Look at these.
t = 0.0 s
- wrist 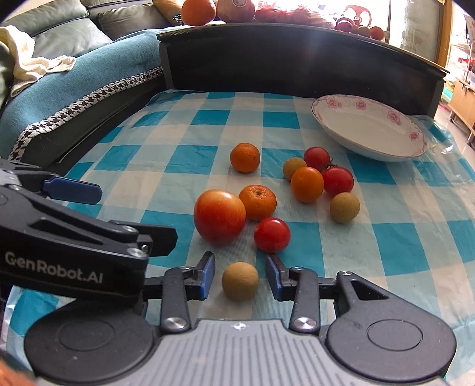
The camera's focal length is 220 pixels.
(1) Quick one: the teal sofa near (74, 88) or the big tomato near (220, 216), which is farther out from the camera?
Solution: The teal sofa sits farther back.
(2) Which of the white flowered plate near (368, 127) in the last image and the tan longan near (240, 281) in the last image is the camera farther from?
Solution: Farther: the white flowered plate
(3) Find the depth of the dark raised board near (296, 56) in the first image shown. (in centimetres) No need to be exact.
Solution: It's 32 centimetres away.
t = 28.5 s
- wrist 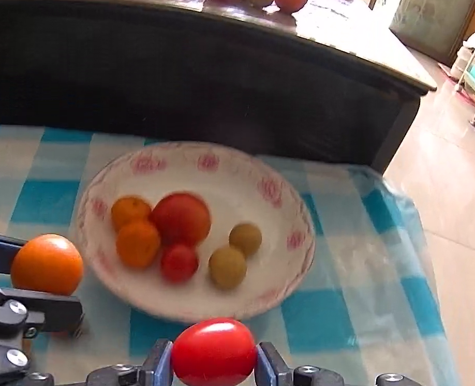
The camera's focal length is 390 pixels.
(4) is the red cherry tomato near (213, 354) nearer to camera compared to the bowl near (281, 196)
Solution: Yes.
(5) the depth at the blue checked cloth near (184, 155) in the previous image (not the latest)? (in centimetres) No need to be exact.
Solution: Looks like 26 centimetres.
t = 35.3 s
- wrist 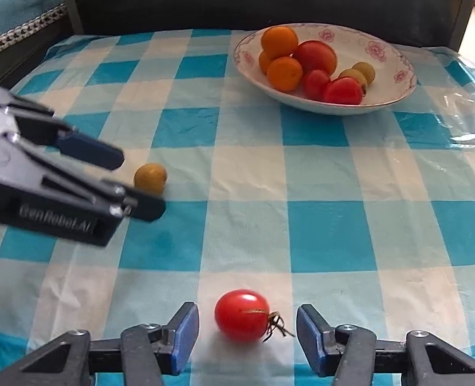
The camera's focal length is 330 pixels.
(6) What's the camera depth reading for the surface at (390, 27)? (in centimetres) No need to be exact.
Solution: About 36 centimetres from the camera.
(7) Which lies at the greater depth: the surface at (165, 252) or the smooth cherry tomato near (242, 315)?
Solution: The surface at (165, 252) lies farther out.
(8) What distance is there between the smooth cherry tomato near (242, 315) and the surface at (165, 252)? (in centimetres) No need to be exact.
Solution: Roughly 8 centimetres in a straight line.
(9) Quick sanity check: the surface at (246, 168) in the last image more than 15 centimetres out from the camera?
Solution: Yes.
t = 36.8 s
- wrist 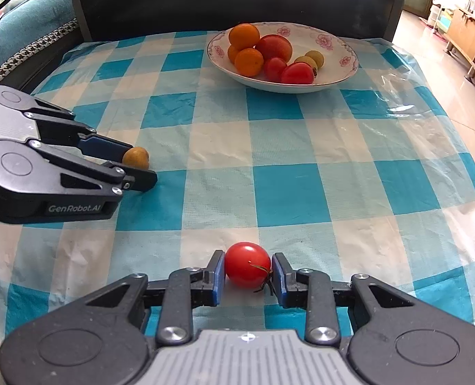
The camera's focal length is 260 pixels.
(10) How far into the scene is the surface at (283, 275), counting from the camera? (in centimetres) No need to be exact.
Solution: The camera is 10 centimetres from the surface at (283, 275).
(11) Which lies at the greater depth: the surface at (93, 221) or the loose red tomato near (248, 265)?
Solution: The surface at (93, 221) is deeper.
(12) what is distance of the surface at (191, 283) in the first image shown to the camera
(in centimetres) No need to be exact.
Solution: Estimated at 10 centimetres.
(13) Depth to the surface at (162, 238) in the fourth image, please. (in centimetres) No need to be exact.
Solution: That's 17 centimetres.
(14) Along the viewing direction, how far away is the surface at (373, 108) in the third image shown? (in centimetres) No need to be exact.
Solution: The camera is 24 centimetres from the surface at (373, 108) in the third image shown.
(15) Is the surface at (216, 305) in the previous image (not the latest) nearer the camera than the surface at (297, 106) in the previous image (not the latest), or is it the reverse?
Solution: The nearer one is the surface at (216, 305) in the previous image (not the latest).
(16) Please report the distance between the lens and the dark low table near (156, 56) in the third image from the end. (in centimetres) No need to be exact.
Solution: Roughly 34 centimetres.
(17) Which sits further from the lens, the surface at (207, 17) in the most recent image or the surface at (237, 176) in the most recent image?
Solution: The surface at (207, 17) in the most recent image is the farther one.
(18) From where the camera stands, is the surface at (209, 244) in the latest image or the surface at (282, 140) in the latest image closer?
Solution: The surface at (209, 244) in the latest image, it seems.
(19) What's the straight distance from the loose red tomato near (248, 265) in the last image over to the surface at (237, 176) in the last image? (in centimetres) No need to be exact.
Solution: It comes to 9 centimetres.
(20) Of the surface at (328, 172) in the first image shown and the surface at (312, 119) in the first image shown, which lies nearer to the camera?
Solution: The surface at (328, 172) in the first image shown, I think.
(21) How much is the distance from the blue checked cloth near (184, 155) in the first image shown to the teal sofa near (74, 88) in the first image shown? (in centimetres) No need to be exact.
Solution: Best guess: 27 centimetres.
